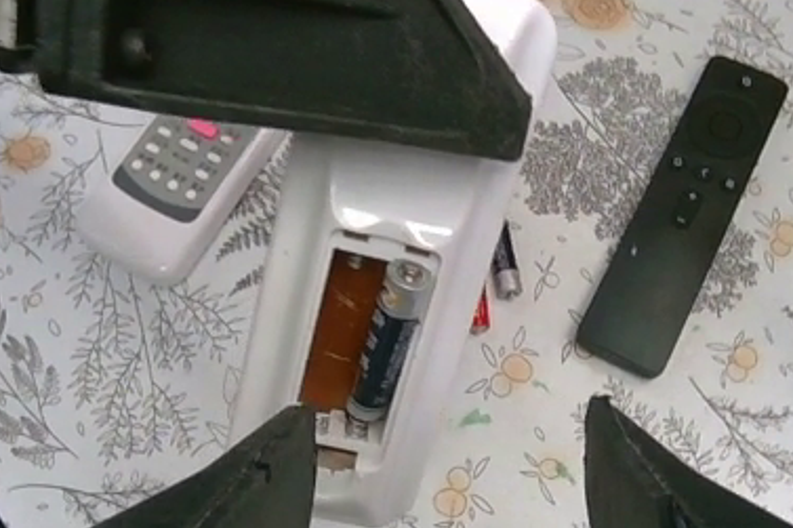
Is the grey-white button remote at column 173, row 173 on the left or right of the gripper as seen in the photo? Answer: left
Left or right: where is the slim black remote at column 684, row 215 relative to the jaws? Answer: right
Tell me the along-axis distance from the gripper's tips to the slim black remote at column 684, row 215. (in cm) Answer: 17.4cm
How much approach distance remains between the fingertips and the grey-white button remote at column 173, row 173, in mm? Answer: 194mm
